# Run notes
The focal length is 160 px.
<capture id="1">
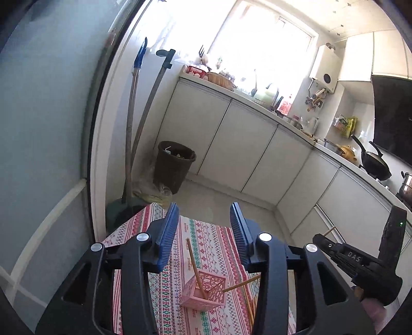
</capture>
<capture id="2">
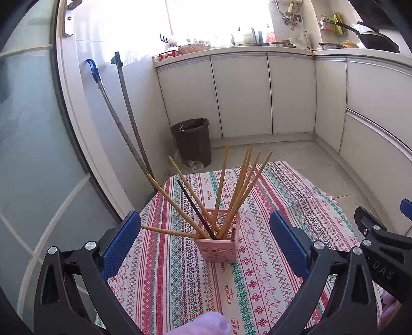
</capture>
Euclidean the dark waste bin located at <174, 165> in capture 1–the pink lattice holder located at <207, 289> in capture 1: 72.8 centimeters
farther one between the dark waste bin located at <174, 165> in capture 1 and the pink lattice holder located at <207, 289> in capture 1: The dark waste bin
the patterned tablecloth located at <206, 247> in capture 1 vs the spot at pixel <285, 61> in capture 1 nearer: The patterned tablecloth located at <206, 247> in capture 1
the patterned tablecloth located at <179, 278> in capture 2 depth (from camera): 26.7 centimeters
